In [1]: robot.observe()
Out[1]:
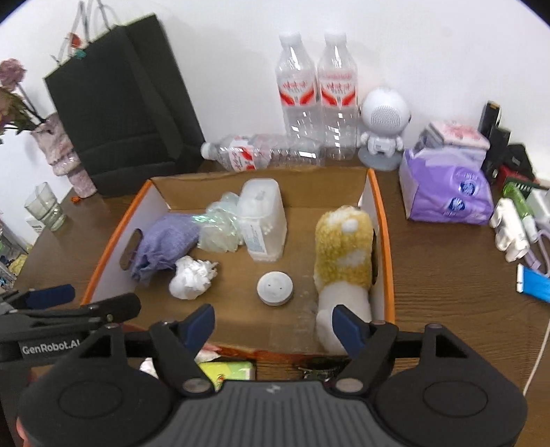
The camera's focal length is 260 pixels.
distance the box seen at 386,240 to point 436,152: 176 millimetres
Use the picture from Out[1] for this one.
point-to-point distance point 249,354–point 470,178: 358 millimetres
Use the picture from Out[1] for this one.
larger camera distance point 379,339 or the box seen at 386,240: The box seen at 386,240
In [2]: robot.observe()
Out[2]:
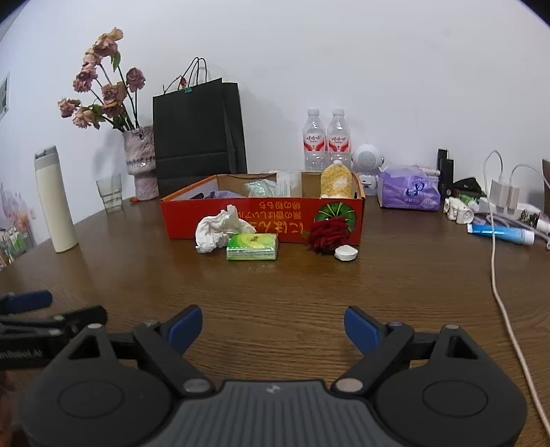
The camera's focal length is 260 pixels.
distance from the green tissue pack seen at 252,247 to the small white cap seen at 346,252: 120 millimetres
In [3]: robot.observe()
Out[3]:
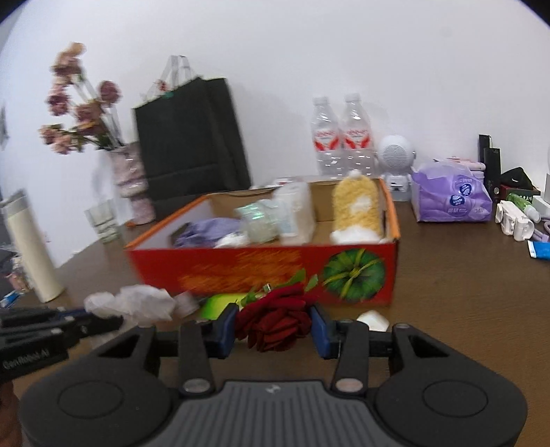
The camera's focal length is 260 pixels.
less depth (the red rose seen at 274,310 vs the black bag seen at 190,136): The red rose
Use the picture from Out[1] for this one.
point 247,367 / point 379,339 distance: 185 millimetres
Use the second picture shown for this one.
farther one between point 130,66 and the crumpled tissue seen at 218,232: Point 130,66
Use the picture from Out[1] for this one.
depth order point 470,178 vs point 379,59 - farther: Point 379,59
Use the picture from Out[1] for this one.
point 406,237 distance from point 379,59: 289 millimetres
